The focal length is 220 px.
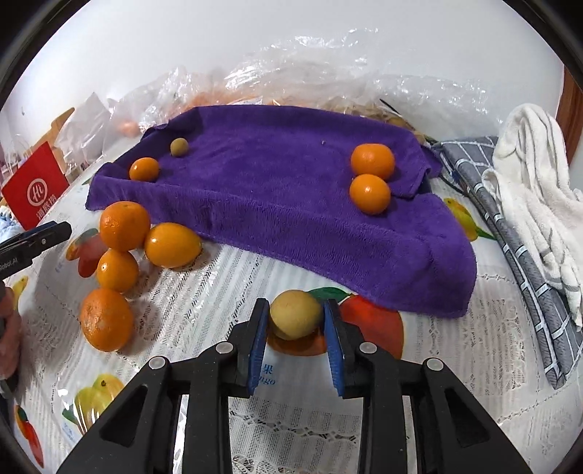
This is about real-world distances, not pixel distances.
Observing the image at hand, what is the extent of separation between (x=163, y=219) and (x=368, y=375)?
178 millimetres

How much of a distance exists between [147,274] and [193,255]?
1.80 inches

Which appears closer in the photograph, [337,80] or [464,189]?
[464,189]

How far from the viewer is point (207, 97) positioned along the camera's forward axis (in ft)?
0.98

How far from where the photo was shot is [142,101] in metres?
0.28

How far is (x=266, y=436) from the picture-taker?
8.2cm

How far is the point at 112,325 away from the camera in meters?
0.09

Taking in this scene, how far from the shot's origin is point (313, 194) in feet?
0.62

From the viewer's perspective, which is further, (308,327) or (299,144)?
(299,144)

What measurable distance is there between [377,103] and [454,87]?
0.384ft

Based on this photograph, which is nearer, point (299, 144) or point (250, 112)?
point (299, 144)

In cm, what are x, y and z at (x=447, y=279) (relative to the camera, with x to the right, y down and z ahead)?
(9.3, 1.9, 11.5)

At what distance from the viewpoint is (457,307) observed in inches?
4.67

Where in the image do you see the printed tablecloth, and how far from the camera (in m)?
(452, 340), 0.110 m

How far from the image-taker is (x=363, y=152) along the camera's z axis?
18.4 centimetres

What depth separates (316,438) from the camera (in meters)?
0.08

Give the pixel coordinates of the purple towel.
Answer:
(276, 204)

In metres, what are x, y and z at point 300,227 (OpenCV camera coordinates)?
(0.002, -0.012, 0.130)

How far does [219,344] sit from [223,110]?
32.7 centimetres
